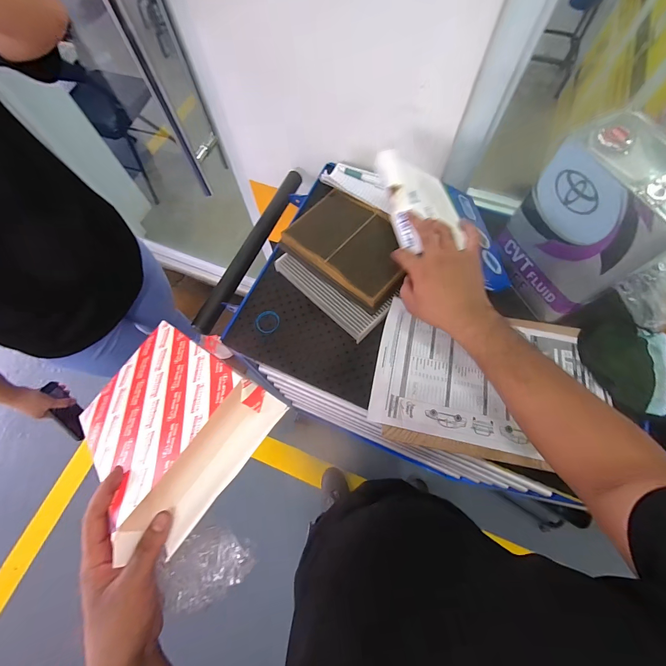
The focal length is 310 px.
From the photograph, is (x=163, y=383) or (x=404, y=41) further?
(x=404, y=41)

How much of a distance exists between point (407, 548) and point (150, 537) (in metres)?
0.35

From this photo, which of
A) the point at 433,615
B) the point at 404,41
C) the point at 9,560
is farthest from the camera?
the point at 9,560

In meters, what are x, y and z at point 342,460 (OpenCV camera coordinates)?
(0.040, 0.546, 1.332)

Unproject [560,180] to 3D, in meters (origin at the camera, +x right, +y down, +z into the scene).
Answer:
(0.298, -0.200, 0.406)

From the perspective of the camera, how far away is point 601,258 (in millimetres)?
398

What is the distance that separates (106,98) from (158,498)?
6.060 feet

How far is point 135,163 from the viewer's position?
1.64 m

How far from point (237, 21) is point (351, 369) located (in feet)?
2.06

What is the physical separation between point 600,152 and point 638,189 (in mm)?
61

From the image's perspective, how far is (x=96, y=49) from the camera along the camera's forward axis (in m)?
1.38

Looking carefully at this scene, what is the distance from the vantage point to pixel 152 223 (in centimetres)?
178.3

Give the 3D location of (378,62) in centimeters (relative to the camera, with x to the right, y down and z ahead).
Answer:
(7.6, -45.1, 51.6)

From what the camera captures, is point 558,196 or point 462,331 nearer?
point 462,331

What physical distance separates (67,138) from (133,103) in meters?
0.54

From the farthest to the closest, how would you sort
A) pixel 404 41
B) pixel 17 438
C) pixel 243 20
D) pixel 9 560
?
pixel 17 438
pixel 9 560
pixel 243 20
pixel 404 41

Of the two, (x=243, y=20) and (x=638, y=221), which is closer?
(x=638, y=221)

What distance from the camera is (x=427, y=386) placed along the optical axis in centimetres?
49.5

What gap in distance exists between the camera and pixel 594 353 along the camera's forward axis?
0.50 metres

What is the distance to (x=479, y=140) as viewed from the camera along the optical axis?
54.2cm

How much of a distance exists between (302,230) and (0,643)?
1890 mm

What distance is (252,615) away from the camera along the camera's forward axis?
43.81 inches

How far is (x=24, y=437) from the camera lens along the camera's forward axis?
1493 millimetres
